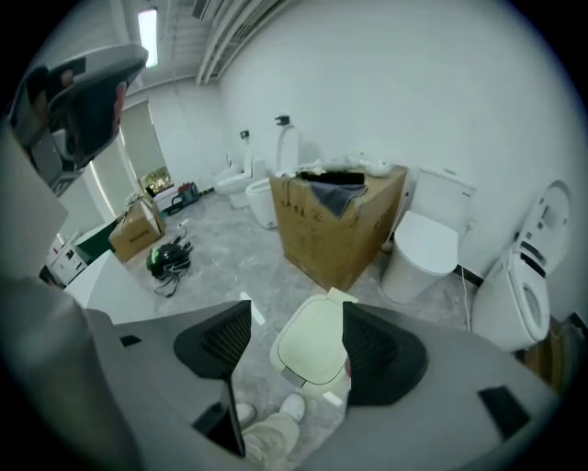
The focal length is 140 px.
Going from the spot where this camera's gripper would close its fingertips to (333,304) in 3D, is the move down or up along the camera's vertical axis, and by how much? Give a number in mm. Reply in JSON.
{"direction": "down", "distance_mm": 171}

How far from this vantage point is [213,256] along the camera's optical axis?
4.061 feet

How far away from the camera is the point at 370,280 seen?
2.921 ft

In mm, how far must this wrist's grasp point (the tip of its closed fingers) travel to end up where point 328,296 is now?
383

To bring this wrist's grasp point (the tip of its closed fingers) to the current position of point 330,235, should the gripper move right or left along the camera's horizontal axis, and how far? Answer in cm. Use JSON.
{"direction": "right", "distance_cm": 15.6}

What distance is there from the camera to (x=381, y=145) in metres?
0.842

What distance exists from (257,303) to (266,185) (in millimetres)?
1166

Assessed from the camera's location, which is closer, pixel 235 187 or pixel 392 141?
pixel 392 141

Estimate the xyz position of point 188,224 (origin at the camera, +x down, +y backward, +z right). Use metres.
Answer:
(-0.158, -1.846, -1.634)

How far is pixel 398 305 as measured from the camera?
0.704 m

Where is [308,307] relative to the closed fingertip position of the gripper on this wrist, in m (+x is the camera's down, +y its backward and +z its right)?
(0.183, -0.313, 0.052)

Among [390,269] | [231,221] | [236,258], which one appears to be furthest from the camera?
[231,221]

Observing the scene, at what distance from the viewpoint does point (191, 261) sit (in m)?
1.202

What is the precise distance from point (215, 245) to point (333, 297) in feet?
4.478

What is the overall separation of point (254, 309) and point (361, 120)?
1579mm

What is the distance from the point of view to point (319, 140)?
122.1 cm

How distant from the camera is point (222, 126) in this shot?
98.10 inches

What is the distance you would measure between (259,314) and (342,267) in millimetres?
582

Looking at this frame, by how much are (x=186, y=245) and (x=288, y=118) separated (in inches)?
73.54

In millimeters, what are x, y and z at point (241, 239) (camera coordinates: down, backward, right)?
(48, -1399, -556)

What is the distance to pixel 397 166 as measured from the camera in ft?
2.594

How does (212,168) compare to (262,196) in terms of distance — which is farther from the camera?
(212,168)

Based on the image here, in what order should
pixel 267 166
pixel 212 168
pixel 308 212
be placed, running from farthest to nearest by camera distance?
pixel 212 168, pixel 267 166, pixel 308 212

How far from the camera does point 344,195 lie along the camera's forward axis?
1.481 ft

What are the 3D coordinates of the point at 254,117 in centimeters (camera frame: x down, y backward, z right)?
(-183.8, -173.7, -62.8)

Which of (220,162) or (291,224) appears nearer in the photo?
(291,224)

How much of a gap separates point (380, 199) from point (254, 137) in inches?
91.17
